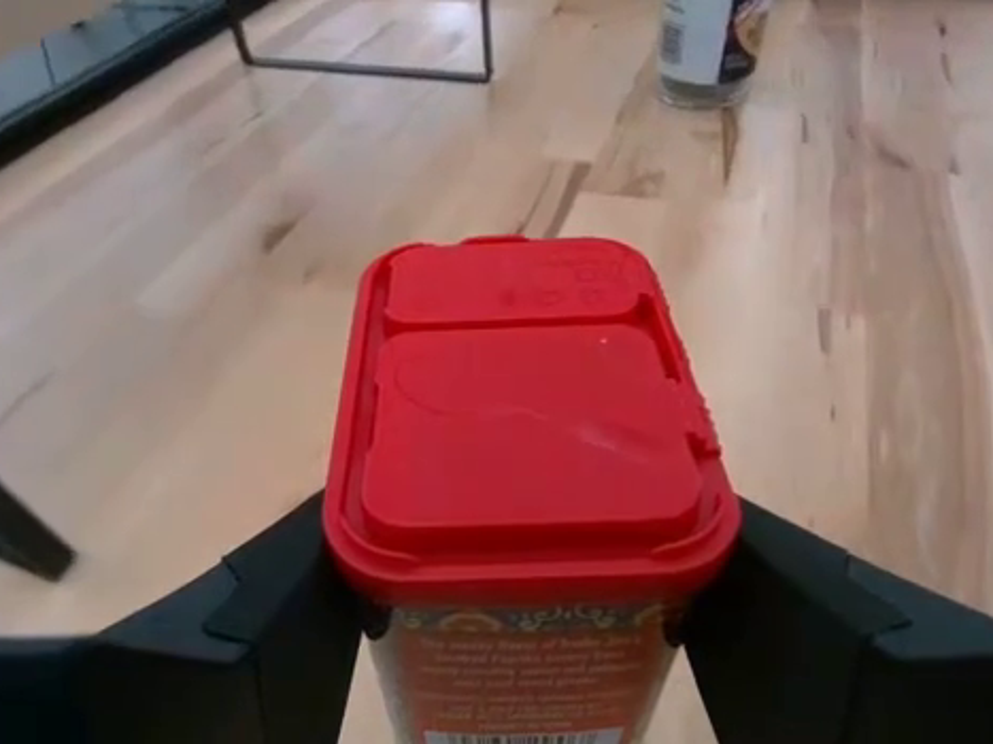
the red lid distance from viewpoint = 0.073 metres
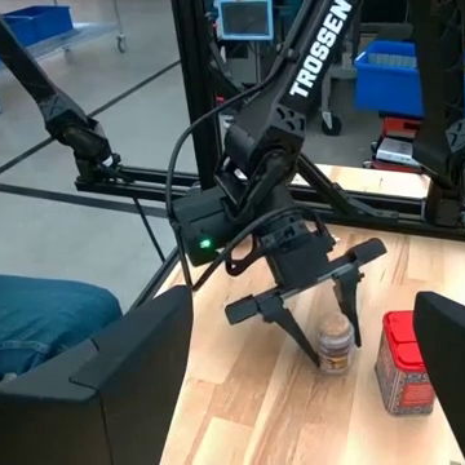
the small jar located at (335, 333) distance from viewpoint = 0.432 metres
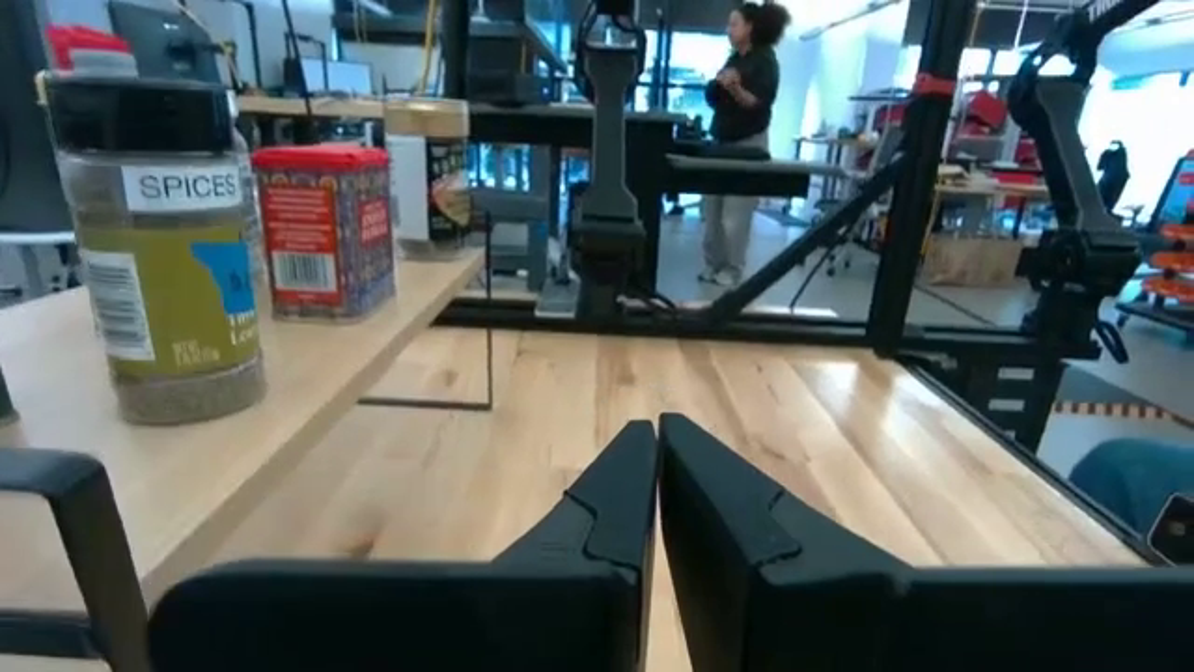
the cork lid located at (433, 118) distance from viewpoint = 0.430 metres
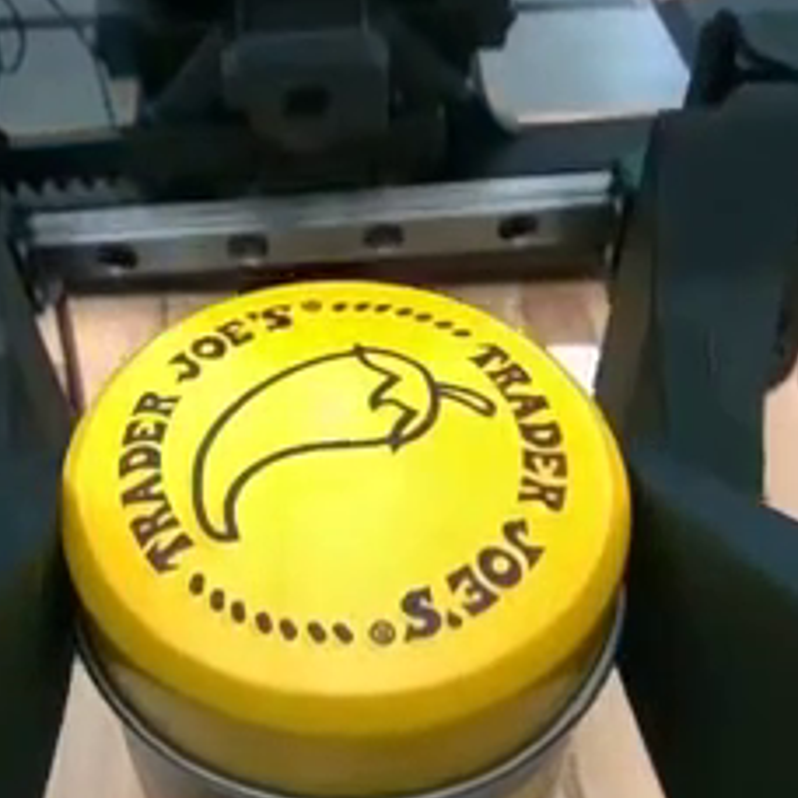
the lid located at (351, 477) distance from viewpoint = 0.092 metres
